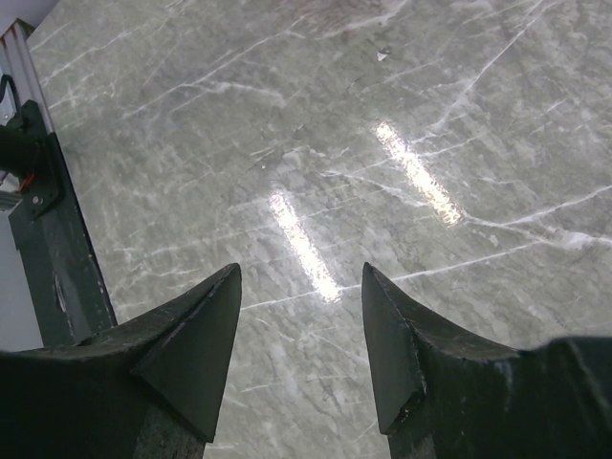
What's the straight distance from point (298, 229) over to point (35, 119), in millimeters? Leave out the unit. 493
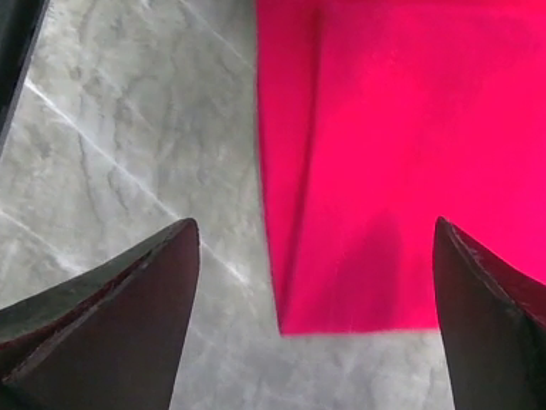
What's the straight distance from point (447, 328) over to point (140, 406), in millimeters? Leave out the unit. 67
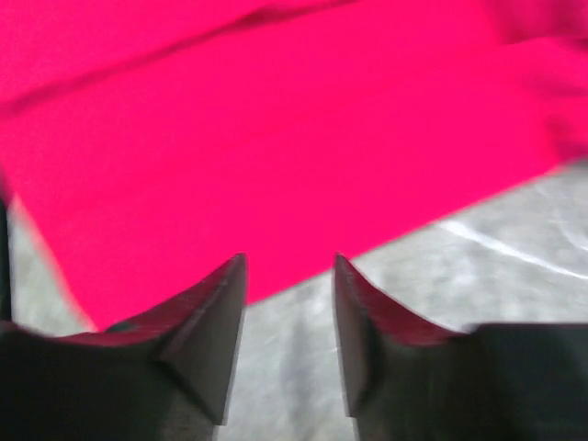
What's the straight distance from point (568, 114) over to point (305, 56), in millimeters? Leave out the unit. 173
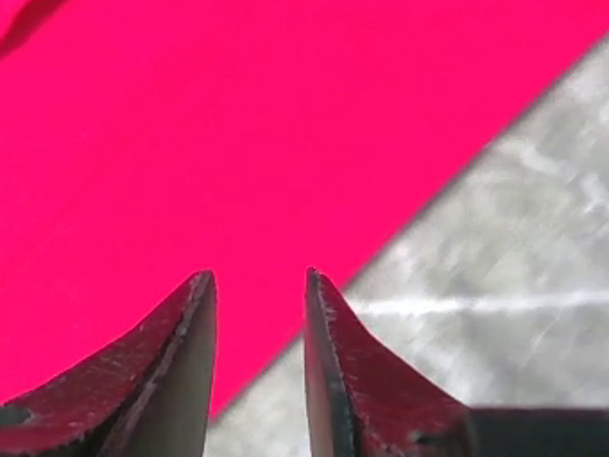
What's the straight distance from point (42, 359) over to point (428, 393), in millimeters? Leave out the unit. 244
